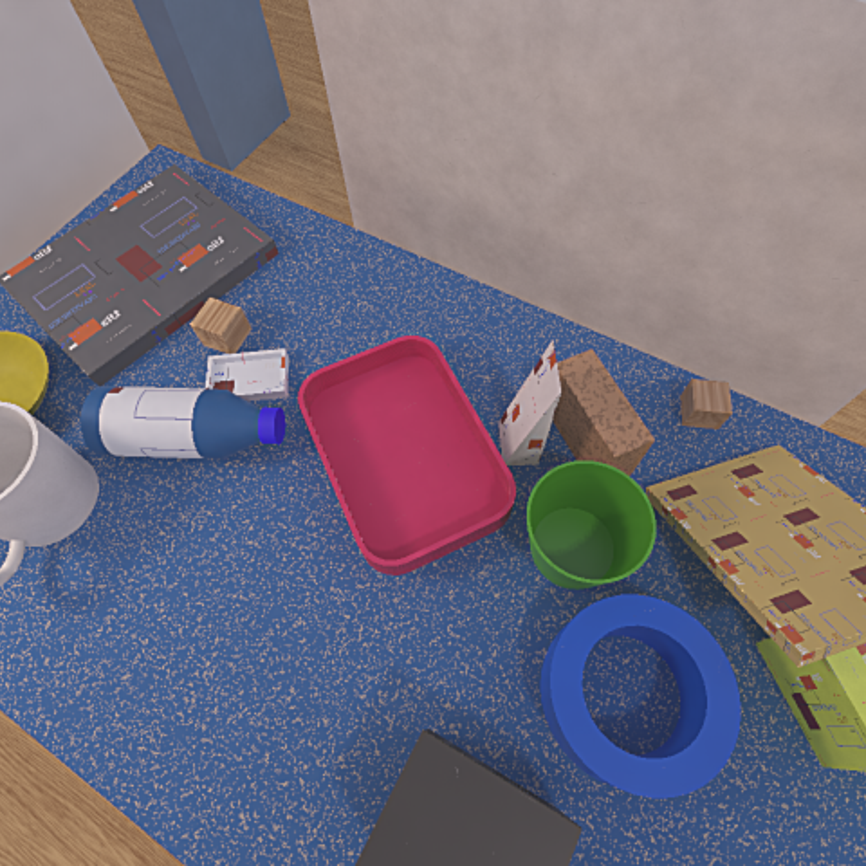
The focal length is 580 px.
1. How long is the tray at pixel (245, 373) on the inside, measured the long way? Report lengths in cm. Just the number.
6
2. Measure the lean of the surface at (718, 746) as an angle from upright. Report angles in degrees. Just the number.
90
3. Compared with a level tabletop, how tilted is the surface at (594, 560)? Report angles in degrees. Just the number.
0
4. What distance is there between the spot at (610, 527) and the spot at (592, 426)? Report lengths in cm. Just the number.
8
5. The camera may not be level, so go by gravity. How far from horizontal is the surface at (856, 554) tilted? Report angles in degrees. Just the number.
30
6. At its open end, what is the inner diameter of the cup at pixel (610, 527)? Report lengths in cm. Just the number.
8
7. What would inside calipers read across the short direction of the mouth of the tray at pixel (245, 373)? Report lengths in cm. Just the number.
4
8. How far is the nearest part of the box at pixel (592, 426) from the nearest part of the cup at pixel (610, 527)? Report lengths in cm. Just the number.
1
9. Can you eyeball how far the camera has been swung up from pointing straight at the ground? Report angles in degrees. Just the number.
27
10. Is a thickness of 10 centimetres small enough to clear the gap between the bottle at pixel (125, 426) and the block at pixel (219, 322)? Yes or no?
No
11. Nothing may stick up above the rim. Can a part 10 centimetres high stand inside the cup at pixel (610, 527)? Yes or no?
No
